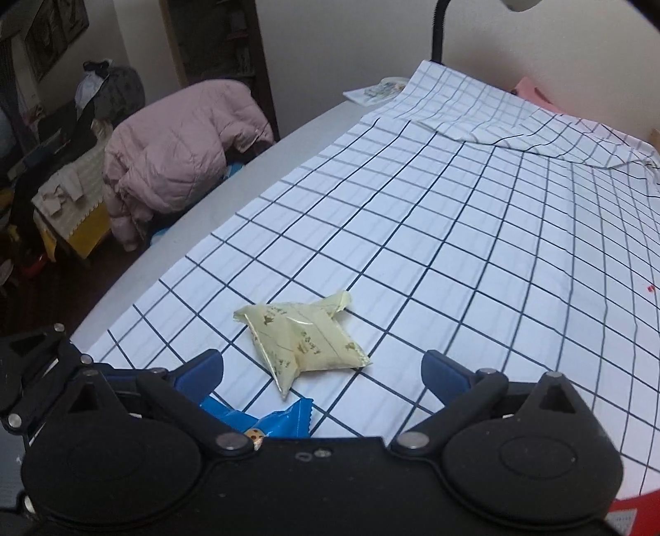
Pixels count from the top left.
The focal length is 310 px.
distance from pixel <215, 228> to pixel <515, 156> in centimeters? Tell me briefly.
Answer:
About 45.1 centimetres, straight-line.
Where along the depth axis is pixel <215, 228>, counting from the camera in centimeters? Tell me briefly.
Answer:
The depth is 32.9 centimetres.
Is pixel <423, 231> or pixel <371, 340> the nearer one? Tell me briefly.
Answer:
That's pixel <371, 340>.
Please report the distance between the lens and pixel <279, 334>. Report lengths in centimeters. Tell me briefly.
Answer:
Approximately 19.4 centimetres.
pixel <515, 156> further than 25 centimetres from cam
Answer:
yep
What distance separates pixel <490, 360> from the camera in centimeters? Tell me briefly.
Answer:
It's 20.2 centimetres away.
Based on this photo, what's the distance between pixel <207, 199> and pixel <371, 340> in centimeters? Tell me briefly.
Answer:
Best guess: 28.2 centimetres.
